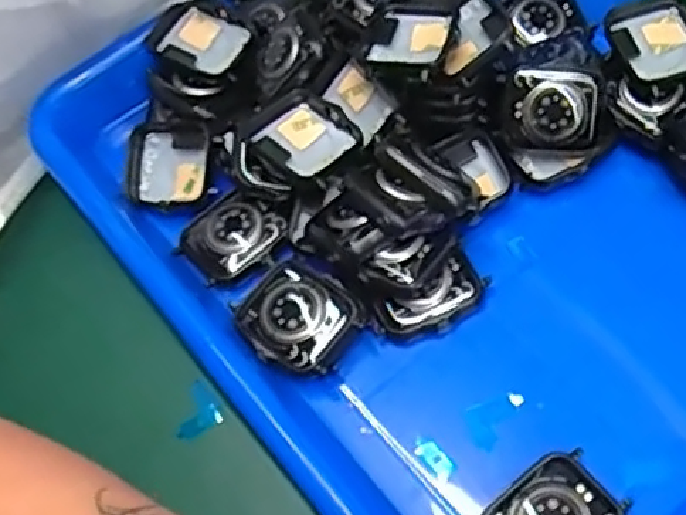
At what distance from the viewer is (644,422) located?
0.939ft

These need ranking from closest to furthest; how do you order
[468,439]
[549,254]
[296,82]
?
[468,439]
[549,254]
[296,82]

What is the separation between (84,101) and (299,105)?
11.1cm

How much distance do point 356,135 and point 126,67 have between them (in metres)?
0.132

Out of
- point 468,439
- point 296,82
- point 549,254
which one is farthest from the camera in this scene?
point 296,82

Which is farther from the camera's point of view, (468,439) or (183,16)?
(183,16)

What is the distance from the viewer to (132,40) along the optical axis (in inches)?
15.74

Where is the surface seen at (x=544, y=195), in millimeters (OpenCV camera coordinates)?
(85, -26, 339)

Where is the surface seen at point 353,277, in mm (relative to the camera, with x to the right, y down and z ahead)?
(4, 8, 320)

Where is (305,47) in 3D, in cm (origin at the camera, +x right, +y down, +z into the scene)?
(-1.6, -9.1, 36.0)

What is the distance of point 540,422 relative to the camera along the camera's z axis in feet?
0.961

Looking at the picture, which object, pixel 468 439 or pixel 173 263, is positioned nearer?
pixel 468 439

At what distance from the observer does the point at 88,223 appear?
377 mm

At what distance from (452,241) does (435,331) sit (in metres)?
0.036

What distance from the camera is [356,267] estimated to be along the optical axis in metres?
0.317

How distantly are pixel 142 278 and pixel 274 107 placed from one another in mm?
91

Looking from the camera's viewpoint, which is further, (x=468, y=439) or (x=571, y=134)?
(x=571, y=134)

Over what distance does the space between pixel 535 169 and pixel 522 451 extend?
0.396 ft

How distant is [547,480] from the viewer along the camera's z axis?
0.892 ft

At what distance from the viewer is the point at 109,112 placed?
0.406 metres

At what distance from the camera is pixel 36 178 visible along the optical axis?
0.385 meters

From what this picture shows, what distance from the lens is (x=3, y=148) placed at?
397 millimetres
